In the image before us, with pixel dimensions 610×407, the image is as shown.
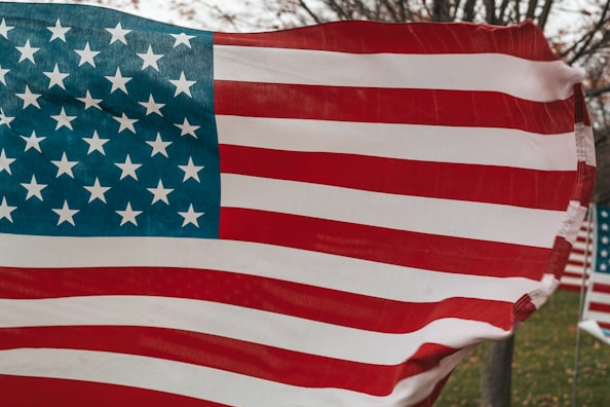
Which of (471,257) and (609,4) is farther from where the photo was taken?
(609,4)

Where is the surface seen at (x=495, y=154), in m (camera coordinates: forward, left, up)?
(3.78, -0.78, 0.20)

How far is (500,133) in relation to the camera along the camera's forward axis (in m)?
3.78

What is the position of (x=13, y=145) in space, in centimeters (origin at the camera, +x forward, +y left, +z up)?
(371, 120, 24)

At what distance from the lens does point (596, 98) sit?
11.7 m

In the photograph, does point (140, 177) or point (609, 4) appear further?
point (609, 4)

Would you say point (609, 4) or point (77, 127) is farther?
point (609, 4)

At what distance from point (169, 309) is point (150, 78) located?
0.96m

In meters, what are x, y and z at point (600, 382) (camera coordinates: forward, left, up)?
(14.48, -4.68, -2.85)

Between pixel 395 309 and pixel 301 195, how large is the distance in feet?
2.00

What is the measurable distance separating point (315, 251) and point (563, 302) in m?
22.8

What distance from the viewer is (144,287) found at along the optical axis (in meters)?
3.75

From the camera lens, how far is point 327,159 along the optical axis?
3781 mm

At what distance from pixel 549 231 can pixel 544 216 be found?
0.08 meters

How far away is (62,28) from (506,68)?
1.84 metres

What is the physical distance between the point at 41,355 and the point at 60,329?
0.13 m

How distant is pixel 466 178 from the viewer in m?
3.76

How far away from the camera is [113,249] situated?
12.3 feet

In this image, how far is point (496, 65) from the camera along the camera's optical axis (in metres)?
3.79

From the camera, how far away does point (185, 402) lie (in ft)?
12.1

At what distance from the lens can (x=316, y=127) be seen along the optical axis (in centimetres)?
378
